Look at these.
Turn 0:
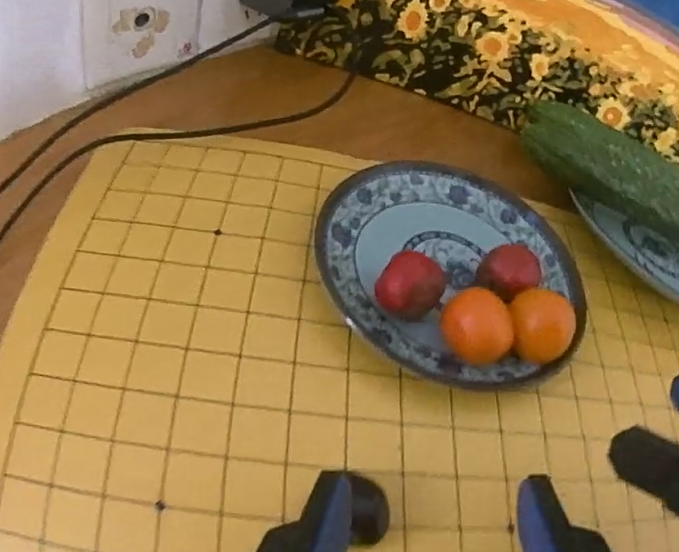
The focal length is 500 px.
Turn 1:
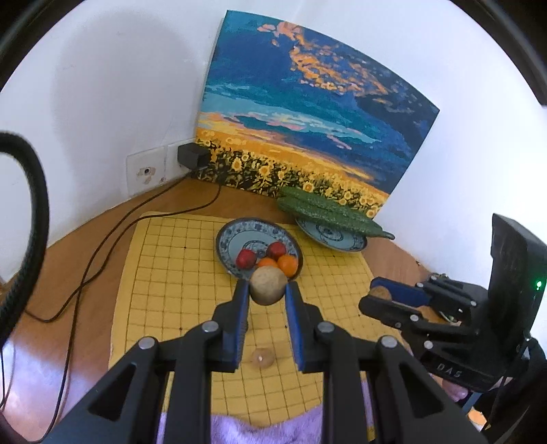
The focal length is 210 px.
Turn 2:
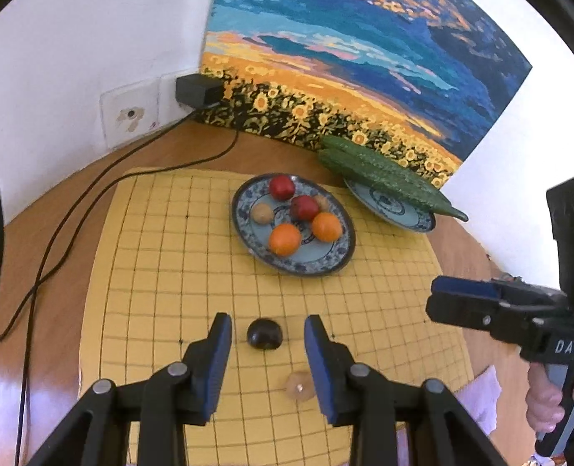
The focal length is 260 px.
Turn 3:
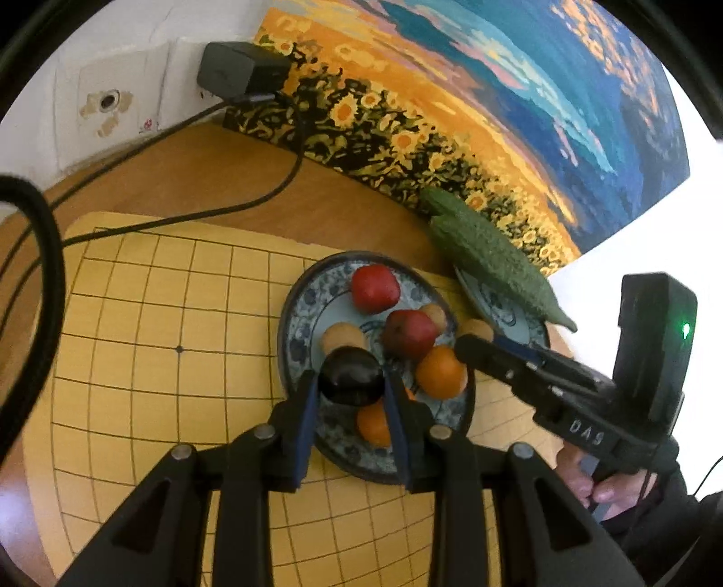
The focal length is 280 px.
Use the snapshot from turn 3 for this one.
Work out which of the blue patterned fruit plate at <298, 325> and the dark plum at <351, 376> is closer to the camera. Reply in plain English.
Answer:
The dark plum, by the look of it.
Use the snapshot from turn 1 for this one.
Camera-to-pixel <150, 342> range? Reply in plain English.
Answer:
Depth: 2.6 inches.
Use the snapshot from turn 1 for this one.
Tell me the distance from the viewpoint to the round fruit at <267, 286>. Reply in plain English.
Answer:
Maybe 4.5 inches.
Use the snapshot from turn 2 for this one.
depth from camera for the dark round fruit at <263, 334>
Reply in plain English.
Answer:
Approximately 7.4 inches.
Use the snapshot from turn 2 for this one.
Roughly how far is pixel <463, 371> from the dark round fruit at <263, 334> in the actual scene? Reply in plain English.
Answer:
Roughly 11.6 inches in a straight line.
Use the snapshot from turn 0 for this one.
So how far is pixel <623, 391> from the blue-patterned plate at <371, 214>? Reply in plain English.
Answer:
Straight line: 6.8 inches.
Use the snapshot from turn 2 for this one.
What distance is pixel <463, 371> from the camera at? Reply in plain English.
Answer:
Its depth is about 9.8 inches.
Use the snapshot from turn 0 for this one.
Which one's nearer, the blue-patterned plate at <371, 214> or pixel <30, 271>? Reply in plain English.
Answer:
That would be pixel <30, 271>.
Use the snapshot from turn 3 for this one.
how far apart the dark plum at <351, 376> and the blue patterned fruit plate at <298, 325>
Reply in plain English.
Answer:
The distance is about 1.8 inches.
